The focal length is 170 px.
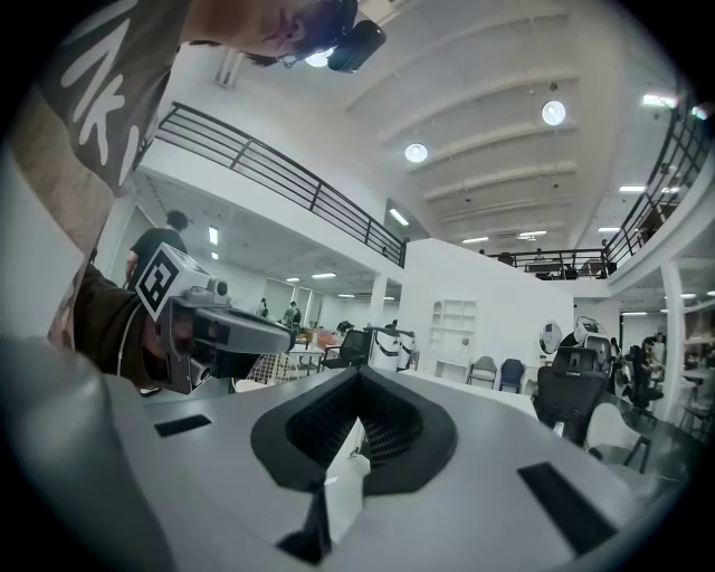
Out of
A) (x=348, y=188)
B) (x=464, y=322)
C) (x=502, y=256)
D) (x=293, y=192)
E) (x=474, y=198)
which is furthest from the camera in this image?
(x=474, y=198)

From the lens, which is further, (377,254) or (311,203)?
(377,254)

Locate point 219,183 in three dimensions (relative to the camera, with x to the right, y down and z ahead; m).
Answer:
(-1.981, -1.430, 1.769)

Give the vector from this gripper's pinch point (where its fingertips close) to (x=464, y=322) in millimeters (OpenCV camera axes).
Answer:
(2293, 776, 3160)

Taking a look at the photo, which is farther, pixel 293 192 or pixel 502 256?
pixel 502 256

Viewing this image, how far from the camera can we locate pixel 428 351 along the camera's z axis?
11.664ft

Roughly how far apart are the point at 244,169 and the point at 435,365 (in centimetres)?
506.8

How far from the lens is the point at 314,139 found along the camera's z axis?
304.4cm

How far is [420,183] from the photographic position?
5468mm

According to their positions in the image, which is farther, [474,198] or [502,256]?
[474,198]

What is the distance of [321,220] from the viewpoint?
2946mm

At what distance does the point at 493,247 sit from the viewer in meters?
6.455

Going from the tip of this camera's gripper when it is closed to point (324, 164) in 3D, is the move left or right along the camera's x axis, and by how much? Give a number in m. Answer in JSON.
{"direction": "left", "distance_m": 0.762}

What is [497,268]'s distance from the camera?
311.4 cm

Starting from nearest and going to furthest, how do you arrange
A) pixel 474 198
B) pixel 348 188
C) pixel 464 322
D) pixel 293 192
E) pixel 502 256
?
pixel 293 192
pixel 464 322
pixel 348 188
pixel 502 256
pixel 474 198

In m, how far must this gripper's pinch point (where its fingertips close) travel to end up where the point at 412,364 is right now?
3.904

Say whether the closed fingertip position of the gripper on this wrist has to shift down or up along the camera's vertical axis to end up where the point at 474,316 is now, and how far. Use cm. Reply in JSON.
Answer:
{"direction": "down", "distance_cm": 64.5}

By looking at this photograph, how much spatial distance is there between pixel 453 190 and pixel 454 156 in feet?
4.160

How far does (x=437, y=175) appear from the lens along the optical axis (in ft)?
16.264

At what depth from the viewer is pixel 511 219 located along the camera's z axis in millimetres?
5245

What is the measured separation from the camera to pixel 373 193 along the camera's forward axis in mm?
4327

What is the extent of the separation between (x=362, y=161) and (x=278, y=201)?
2.937m

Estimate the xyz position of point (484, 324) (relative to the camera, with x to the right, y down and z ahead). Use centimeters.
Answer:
(263.1, 84.8, 300.8)

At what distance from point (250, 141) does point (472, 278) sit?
203.93 inches

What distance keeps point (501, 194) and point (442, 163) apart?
101.52 inches

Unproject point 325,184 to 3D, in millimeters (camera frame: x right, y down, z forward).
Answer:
(-679, -2030, 3112)

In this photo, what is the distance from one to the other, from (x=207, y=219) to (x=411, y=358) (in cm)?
543.9
